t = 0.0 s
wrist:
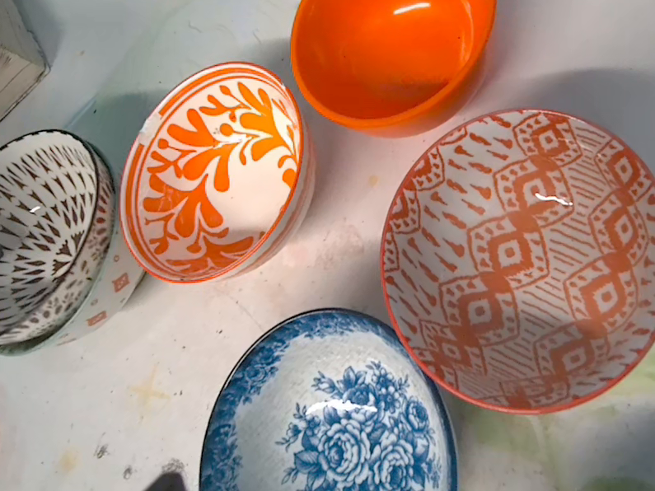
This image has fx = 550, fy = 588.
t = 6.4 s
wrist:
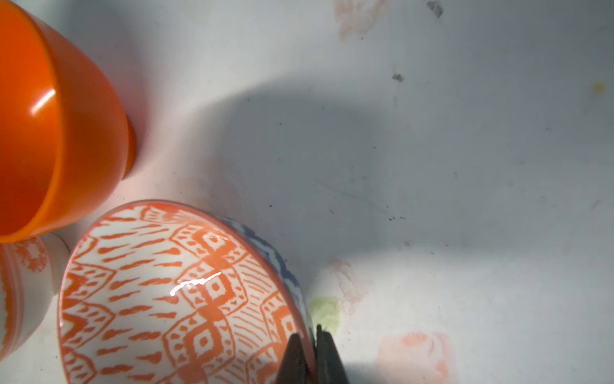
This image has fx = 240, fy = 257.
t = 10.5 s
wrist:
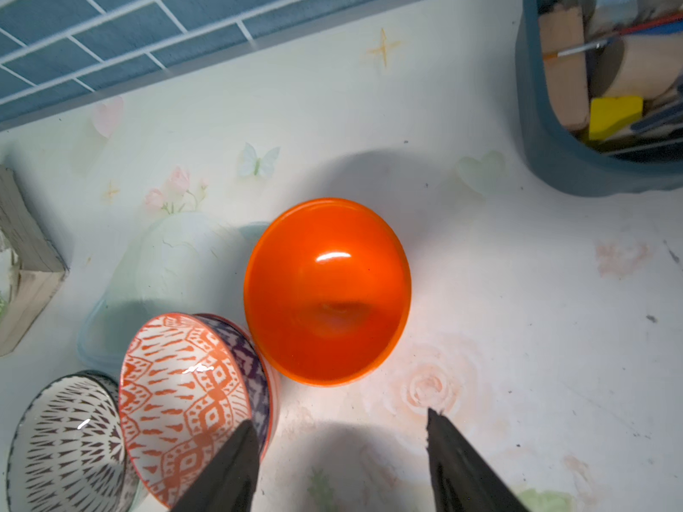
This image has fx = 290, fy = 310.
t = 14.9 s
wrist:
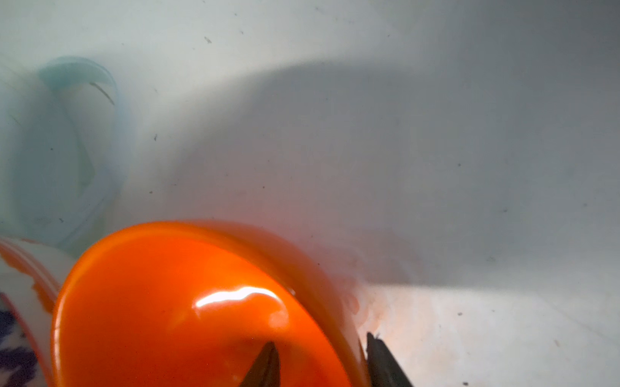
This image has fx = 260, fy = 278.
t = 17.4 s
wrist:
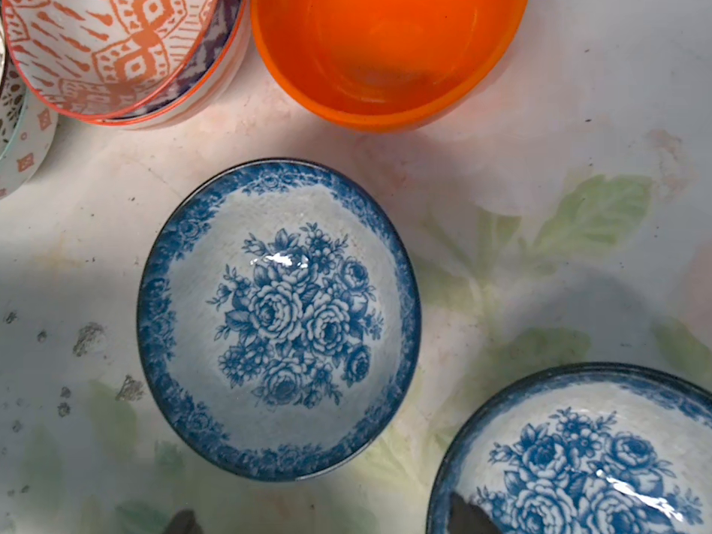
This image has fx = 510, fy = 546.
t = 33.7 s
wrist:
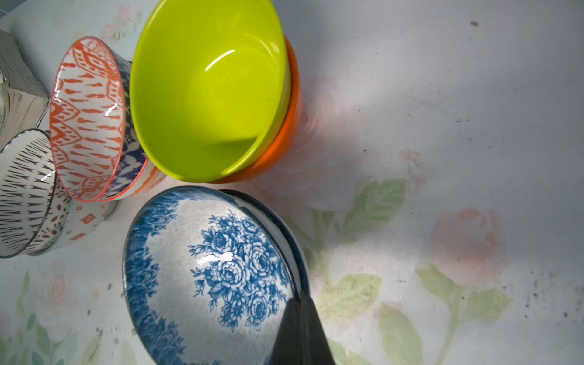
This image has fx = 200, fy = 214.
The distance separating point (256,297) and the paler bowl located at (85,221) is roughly twenty centimetres.
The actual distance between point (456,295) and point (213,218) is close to seventeen centimetres.
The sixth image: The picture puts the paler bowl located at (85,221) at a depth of twenty-one centimetres.
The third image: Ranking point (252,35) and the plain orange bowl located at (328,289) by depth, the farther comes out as point (252,35).
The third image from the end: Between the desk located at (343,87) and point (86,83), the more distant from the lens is point (86,83).
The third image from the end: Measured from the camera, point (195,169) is thirteen centimetres away.
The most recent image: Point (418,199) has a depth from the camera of fifteen centimetres.
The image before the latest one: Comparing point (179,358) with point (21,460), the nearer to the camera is point (179,358).
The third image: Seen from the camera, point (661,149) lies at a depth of eighteen centimetres.
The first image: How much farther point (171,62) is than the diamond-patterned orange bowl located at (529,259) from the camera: seventeen centimetres.
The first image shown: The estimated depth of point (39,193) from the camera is thirty-seven centimetres.
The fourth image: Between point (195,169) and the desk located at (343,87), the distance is eight centimetres.
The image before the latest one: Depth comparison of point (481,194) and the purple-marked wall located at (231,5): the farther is point (481,194).
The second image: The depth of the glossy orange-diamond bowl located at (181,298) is thirteen centimetres.
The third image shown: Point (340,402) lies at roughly twenty-two centimetres from the camera.
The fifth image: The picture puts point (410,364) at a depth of nineteen centimetres.
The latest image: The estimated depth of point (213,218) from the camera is fourteen centimetres.
